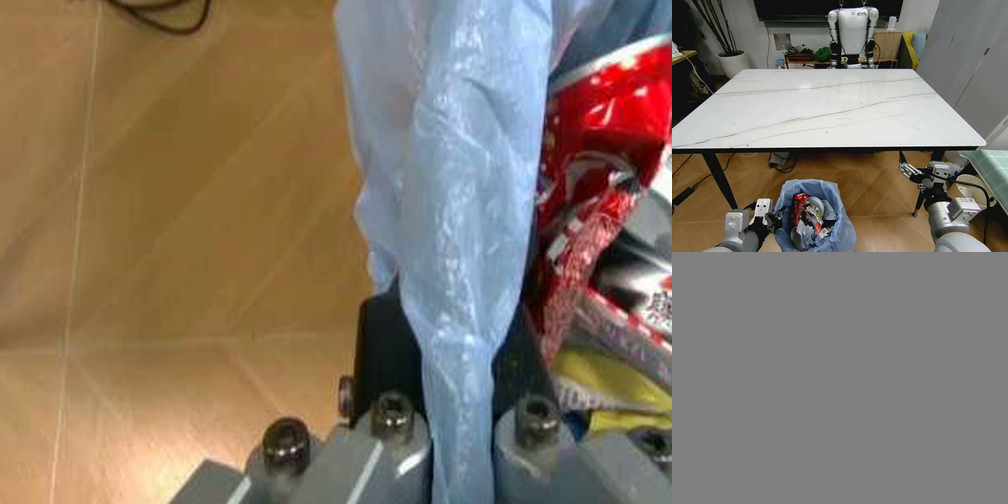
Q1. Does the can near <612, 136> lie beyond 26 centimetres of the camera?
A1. No.

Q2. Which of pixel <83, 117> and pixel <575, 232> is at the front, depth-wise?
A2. pixel <575, 232>

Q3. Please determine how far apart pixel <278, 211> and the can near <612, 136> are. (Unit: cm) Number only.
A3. 69.3

